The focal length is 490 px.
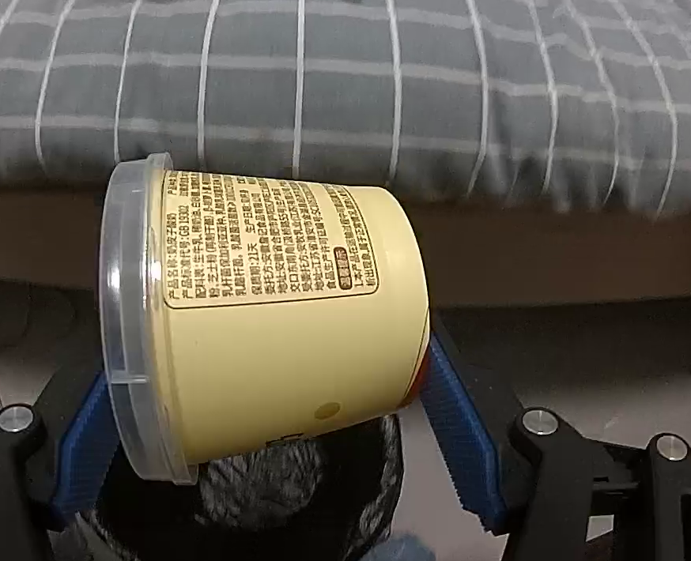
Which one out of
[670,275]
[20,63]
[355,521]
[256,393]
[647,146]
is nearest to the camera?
[256,393]

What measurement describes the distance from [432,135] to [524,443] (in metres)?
0.191

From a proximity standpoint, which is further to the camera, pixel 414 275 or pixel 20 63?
pixel 20 63

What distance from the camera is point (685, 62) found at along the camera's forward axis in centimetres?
26.0

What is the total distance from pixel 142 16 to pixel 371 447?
0.379 metres

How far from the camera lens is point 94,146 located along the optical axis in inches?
8.98

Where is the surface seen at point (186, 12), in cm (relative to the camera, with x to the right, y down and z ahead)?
(-8.5, -14.6, 22.8)

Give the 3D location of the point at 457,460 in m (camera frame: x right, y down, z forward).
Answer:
(0.022, 0.035, 0.088)

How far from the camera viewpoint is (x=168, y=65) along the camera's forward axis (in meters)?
0.222

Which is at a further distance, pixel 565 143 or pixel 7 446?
pixel 565 143

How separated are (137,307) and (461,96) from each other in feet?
0.683

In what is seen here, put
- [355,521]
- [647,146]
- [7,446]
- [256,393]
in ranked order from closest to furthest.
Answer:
1. [7,446]
2. [256,393]
3. [647,146]
4. [355,521]

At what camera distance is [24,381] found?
617 mm

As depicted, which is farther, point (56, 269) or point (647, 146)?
point (56, 269)

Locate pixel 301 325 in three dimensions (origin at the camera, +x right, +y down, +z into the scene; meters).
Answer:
(-0.008, 0.009, 0.095)

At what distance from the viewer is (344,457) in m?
0.501

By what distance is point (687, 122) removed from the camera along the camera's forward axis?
0.249m

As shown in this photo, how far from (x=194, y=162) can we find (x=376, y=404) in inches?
7.01

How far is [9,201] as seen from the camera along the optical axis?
0.294m

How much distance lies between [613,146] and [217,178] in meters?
0.245

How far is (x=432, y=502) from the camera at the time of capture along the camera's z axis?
2.004 ft

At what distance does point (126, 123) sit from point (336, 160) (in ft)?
0.368

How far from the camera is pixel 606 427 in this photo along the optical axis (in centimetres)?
66.4
